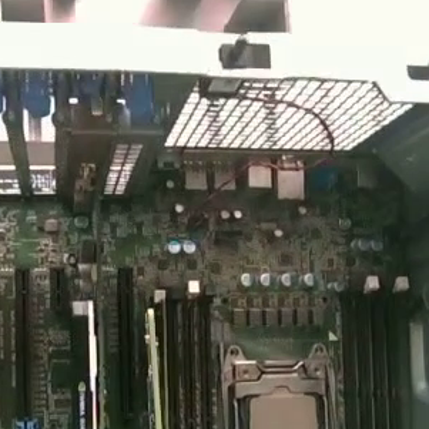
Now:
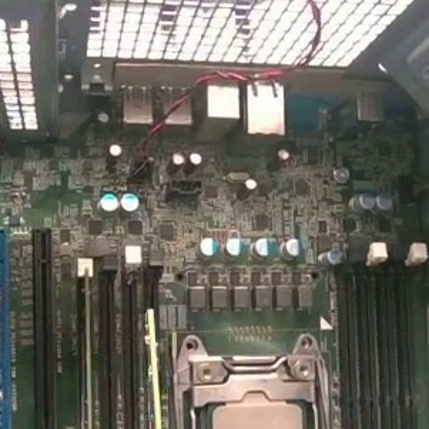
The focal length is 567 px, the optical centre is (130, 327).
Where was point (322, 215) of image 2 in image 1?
[330, 254]
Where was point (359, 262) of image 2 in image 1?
[358, 291]
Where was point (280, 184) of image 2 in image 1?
[299, 231]
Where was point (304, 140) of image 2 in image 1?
[317, 197]
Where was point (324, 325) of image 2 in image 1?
[331, 337]
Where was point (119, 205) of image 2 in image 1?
[181, 249]
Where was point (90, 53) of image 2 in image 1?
[167, 144]
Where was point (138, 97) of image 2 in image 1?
[197, 169]
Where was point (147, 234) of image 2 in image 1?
[200, 269]
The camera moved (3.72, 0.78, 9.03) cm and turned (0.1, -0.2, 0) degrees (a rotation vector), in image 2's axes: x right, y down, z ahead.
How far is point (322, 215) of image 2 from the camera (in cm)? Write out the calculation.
In image 1: (330, 254)
Lens distortion: small
With the camera's turn undone = (330, 254) rotated by (-0.1, 0.2, 0) degrees = (332, 255)
Disparity in y = 255 - 215 = 40 px
Pixels from centre = 255 - 327 = -72 px
Depth = (focal length * move down - pixels from centre * move ahead) / disparity = (567 * 0.78 - (-72) * 9.03) / 40 = (442.26 - (-650.16)) / 40 = 1092.42 / 40 = 27.3 cm
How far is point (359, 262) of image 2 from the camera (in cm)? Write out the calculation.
In image 1: (358, 291)
Lens distortion: small
With the camera's turn undone = (358, 291) rotated by (-0.1, 0.2, 0) degrees = (360, 292)
Disparity in y = 292 - 262 = 30 px
Pixels from centre = 292 - 327 = -35 px
Depth = (focal length * move down - pixels from centre * move ahead) / disparity = (567 * 0.78 - (-35) * 9.03) / 30 = (442.26 - (-316.05)) / 30 = 758.31 / 30 = 25.3 cm
